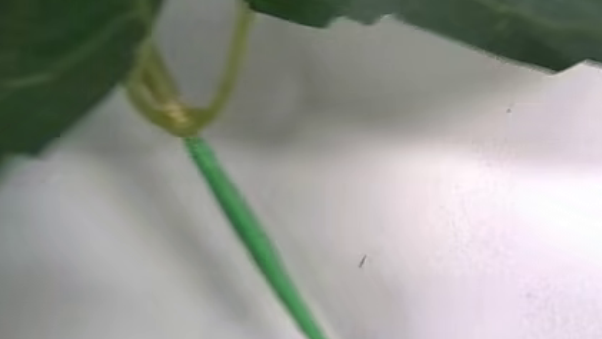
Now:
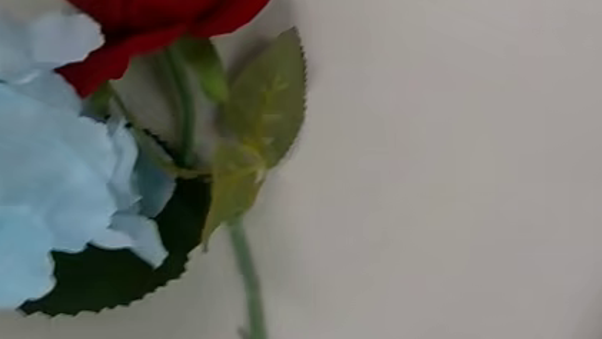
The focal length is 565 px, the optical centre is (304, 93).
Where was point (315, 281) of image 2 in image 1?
out of view
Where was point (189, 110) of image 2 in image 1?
out of view
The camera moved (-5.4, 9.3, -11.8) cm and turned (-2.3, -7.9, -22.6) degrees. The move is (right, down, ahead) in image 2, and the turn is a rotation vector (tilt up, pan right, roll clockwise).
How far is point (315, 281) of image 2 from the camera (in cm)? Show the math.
Match in image 1: out of view, so can't triangulate
Depth by eye ≈ 23.1 cm
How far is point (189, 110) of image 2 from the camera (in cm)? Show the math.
Match in image 1: out of view, so can't triangulate
Depth by eye ≈ 23.1 cm
